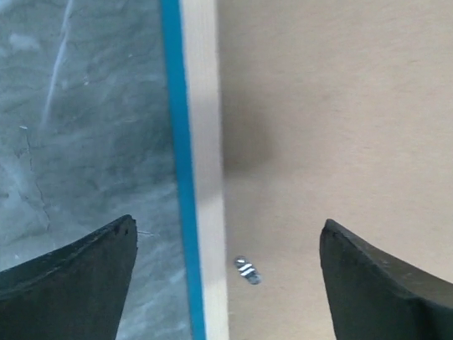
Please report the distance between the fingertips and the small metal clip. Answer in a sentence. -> It measures 9.0 centimetres.
